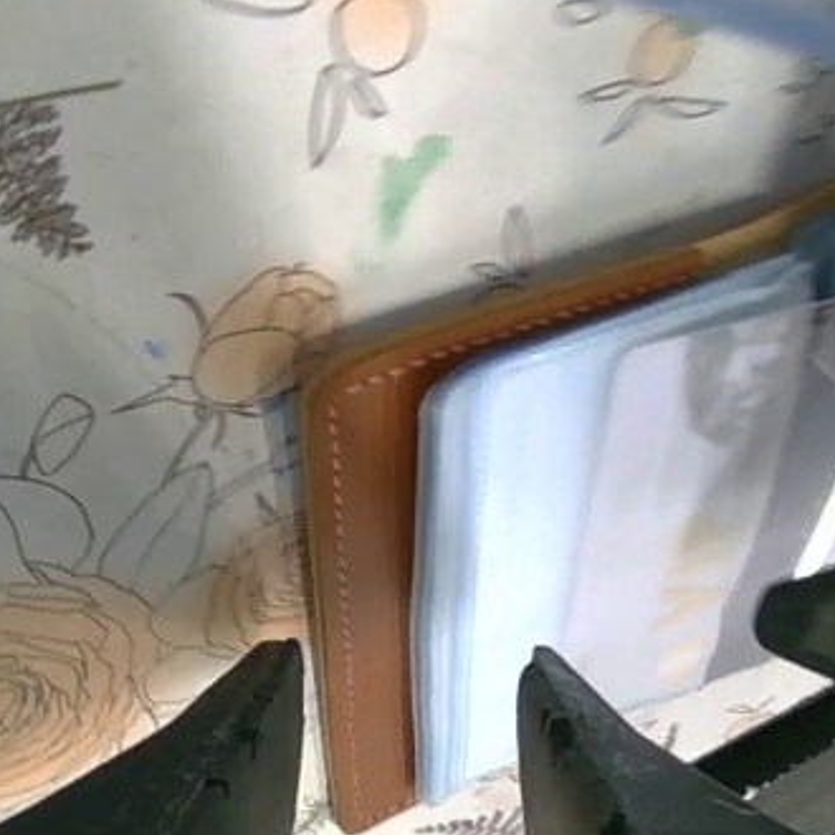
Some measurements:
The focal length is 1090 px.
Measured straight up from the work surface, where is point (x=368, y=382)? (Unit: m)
about 0.000 m
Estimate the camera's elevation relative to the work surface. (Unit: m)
about 0.099 m
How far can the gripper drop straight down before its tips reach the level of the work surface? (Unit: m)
about 0.016 m
